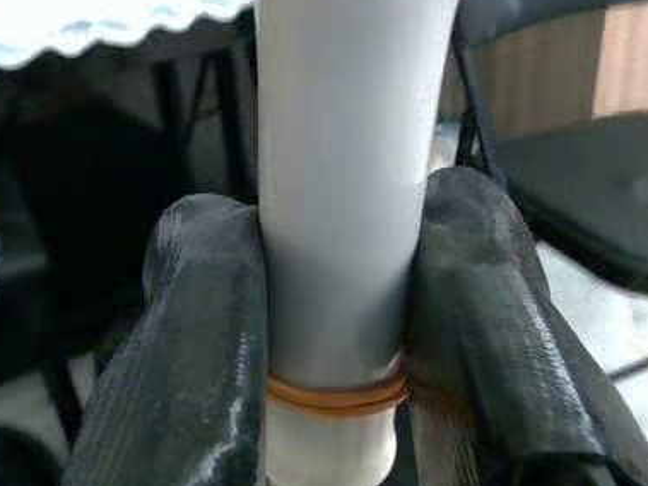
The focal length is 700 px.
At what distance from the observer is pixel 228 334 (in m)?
0.07

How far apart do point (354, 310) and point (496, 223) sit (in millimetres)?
20

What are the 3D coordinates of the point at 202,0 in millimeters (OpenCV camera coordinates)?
(-138, -274, 764)

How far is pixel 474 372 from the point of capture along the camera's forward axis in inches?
2.64

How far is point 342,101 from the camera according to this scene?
0.232 feet

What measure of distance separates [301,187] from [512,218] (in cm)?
2.9

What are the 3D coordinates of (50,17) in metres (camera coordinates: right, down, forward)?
(-0.285, -0.234, 0.694)

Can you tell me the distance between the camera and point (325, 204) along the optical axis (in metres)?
0.08

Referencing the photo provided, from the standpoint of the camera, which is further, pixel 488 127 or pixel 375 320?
pixel 488 127

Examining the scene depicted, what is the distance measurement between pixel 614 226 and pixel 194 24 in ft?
1.78

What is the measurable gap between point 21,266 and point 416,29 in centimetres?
77.5

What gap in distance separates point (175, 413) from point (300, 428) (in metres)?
0.04

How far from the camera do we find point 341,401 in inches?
3.72

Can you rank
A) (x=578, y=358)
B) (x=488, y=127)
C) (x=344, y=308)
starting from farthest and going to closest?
(x=488, y=127) → (x=344, y=308) → (x=578, y=358)

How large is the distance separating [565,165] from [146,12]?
0.57m

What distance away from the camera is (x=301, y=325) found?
3.57 inches

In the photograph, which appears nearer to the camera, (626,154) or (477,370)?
(477,370)

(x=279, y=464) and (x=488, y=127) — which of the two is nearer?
(x=279, y=464)

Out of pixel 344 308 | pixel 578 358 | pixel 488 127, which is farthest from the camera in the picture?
pixel 488 127

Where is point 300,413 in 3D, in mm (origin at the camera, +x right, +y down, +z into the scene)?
(-4, 23, 98)

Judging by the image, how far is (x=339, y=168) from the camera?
3.00 inches

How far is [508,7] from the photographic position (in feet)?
2.93

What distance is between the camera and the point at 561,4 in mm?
923
